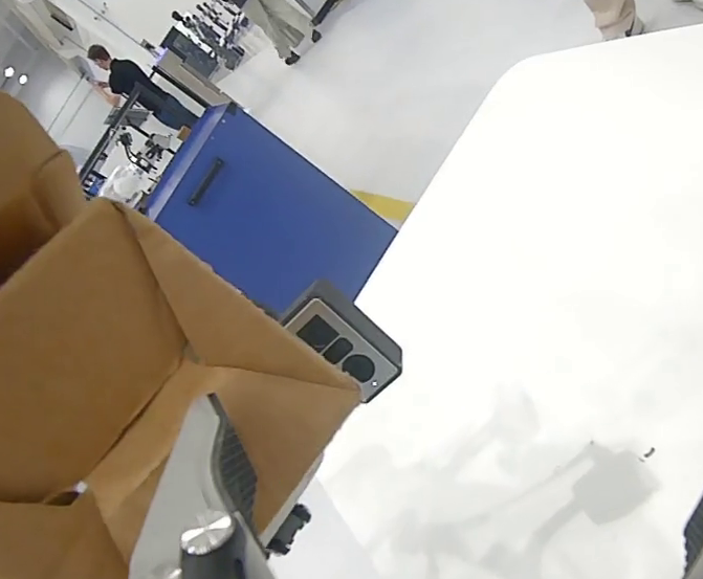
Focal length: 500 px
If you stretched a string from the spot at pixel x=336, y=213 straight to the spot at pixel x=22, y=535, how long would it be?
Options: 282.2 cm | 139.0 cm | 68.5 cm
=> 139.0 cm
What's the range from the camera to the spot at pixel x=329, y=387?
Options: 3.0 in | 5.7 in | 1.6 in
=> 5.7 in
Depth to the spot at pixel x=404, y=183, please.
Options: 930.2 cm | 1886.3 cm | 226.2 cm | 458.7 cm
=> 226.2 cm
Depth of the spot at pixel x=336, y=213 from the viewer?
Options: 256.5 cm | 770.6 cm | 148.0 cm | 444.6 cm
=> 148.0 cm
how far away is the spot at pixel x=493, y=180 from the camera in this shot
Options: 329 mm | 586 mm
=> 586 mm
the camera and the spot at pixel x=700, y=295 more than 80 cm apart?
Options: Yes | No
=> No
